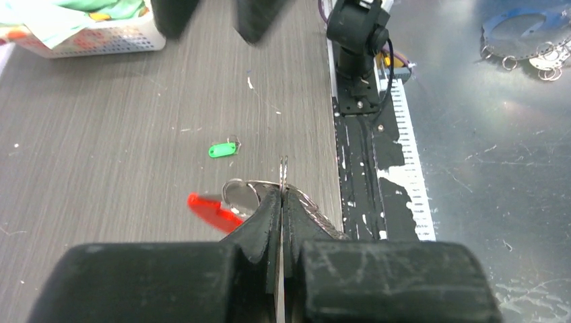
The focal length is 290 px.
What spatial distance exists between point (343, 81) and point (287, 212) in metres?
0.46

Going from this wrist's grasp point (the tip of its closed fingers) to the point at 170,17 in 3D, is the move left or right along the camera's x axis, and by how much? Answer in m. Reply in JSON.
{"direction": "left", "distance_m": 0.059}

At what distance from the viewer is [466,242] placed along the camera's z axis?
40.4cm

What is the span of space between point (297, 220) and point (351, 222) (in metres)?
0.35

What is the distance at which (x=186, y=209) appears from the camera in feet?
1.52

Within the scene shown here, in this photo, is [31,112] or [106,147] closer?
[106,147]

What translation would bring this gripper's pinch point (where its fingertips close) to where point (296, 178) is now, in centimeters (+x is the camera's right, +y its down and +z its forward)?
(2.1, 0.7, 31.9)

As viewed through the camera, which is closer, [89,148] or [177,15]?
[177,15]

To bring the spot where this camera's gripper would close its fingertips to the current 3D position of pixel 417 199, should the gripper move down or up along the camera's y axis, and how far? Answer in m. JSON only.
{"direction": "down", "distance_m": 0.037}

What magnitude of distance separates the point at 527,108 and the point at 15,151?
917 millimetres

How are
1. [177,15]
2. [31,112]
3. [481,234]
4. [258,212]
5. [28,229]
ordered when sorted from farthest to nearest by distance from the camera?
[31,112], [28,229], [481,234], [177,15], [258,212]

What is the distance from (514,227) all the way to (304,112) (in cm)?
36.0

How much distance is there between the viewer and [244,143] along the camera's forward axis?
50.4cm

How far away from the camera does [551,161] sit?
439mm

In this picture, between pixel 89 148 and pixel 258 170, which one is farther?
pixel 89 148

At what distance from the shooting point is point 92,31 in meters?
0.53

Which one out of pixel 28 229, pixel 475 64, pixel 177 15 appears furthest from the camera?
pixel 475 64

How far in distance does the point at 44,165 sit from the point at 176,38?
20.70 inches

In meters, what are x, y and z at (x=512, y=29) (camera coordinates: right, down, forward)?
(0.430, -0.254, 0.546)

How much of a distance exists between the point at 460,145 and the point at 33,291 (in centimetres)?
69.7

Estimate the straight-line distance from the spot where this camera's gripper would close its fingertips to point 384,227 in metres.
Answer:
0.32

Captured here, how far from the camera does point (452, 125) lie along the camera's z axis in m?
0.48

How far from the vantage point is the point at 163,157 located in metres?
0.51

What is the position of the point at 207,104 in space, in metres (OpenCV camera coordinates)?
(-0.146, -0.110, 0.544)

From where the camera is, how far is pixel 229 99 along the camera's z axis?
0.54 m

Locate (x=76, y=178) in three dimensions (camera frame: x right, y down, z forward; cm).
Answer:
(-36.6, 2.7, 50.4)

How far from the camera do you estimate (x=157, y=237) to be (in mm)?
450
